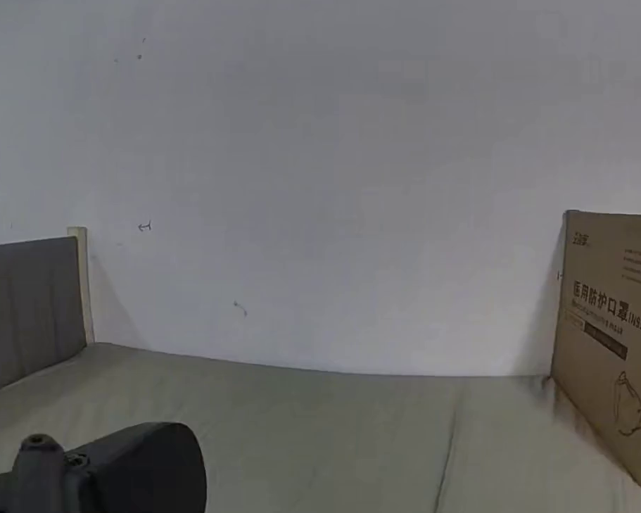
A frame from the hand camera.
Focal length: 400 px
Input: From the viewpoint of this shot, is pixel (304,179) under 100 inches away?
Output: Yes.
Input: Let me check the distance from pixel (575,276) to pixel (428,211). Answer in inches. Use a full sentence.
Output: In the real scene, pixel (575,276) and pixel (428,211) are separated by 17.0 inches, point to point.
Input: Distance from pixel (503,32) to pixel (291,35) in inches? Tell me briefly.
Output: Between pixel (291,35) and pixel (503,32), the distance is 23.7 inches.
Input: What depth does the camera see pixel (503,32) at in inches? Tell me briefly.
Output: Looking through the camera, pixel (503,32) is about 35.9 inches away.
Input: Tell me how far it is between pixel (304,179) and pixel (446,281). Answer in inches. Use a full sentence.
Output: The actual distance between pixel (304,179) and pixel (446,281) is close to 18.8 inches.
Input: How far off is pixel (291,35) from whoever took this picture in inches? Tell me briefly.
Output: Pixel (291,35) sits 41.0 inches from the camera.
Input: How far off is pixel (428,211) from whoever took this picture in inches? Tell me briefly.
Output: The image puts pixel (428,211) at a depth of 40.4 inches.
